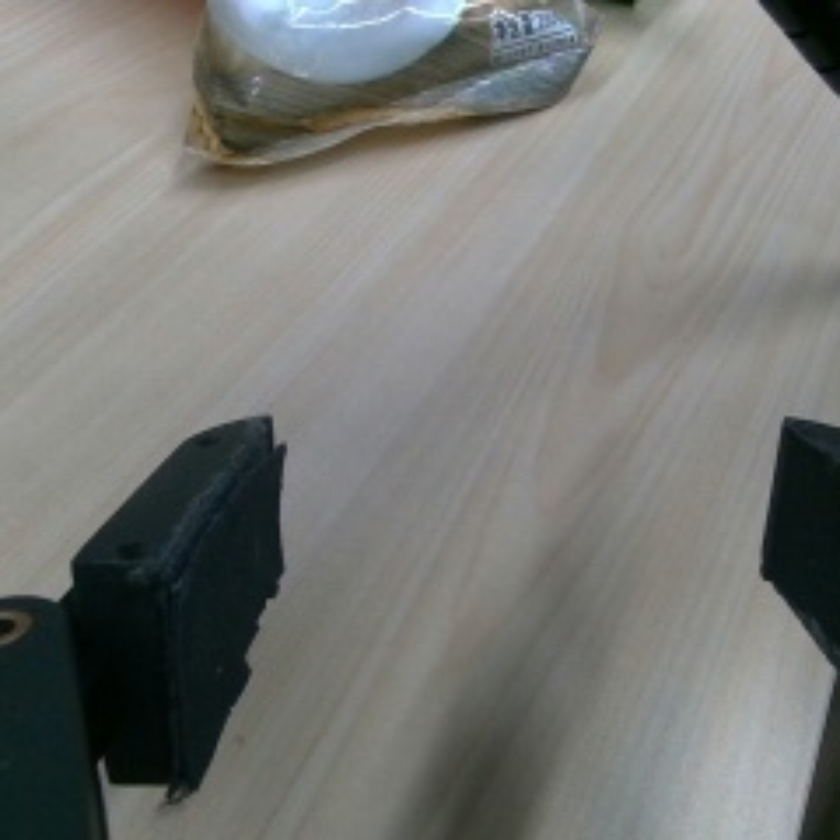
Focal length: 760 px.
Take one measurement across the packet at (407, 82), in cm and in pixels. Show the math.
Actual size ≈ 12.2 cm
Opposite edges: (194, 82), (572, 82)
Size in pixels = 572 - 194 = 378 px
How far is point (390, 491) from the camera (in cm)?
17.1
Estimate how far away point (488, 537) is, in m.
0.167
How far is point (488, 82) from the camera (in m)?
0.246
